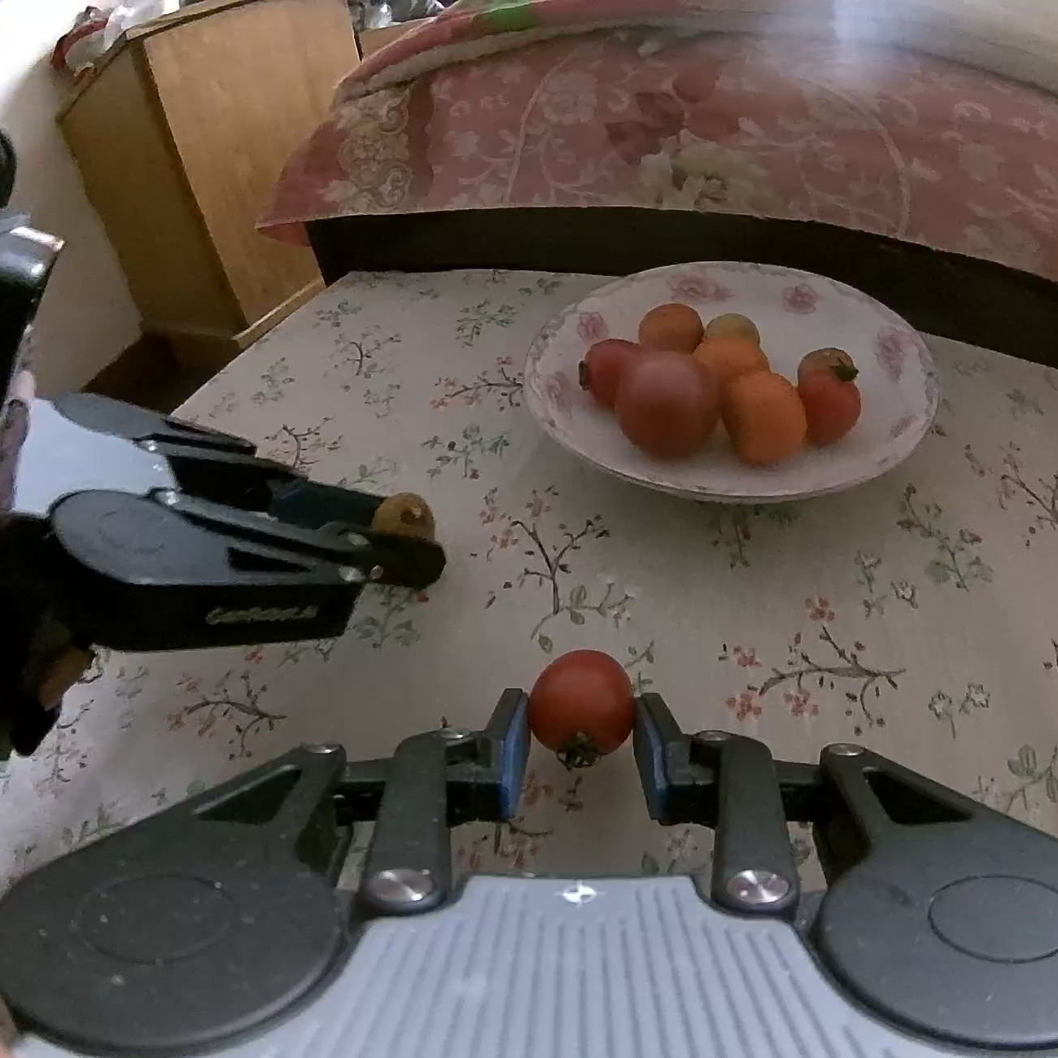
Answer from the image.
- Measuring how far the red tomato at (x=583, y=702) is from the brown fruit at (x=408, y=515), with the tape's end hooked on the brown fruit at (x=408, y=515), which way does the tape run across the photo: right or left?
- Right
- Is it wrong to say that the red tomato at (x=583, y=702) sits right of the brown fruit at (x=408, y=515) from the camera's point of view?
- No
- If the brown fruit at (x=408, y=515) were perfectly sharp in this shot, would any blur on the red tomato at (x=583, y=702) come from it being in front of the focus or behind the focus?
- In front of the focus
